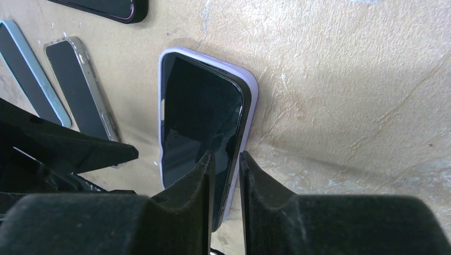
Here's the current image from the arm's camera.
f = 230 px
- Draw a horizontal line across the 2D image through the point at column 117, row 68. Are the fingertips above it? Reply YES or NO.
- NO.
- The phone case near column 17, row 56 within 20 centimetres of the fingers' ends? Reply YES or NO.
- NO.
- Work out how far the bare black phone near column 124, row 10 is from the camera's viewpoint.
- 16.1 centimetres.
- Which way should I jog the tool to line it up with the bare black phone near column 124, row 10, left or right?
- Left.
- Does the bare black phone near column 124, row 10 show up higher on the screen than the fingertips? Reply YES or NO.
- YES.
